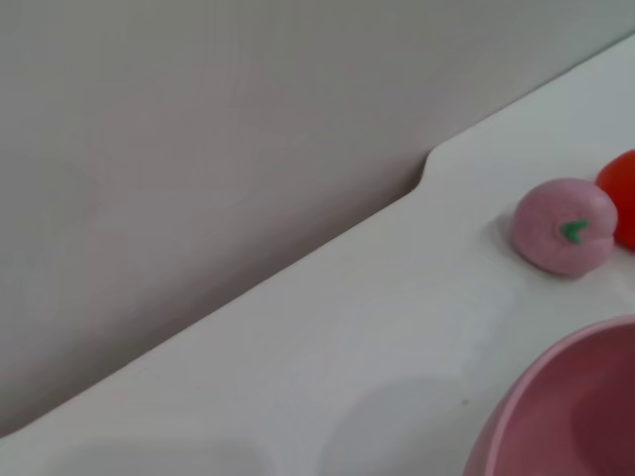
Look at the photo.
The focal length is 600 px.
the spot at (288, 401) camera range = 32.8 centimetres.
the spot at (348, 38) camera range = 32.7 centimetres.
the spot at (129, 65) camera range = 24.4 centimetres.
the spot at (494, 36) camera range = 43.8 centimetres.
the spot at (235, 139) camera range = 31.5 centimetres.
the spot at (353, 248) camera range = 40.5 centimetres.
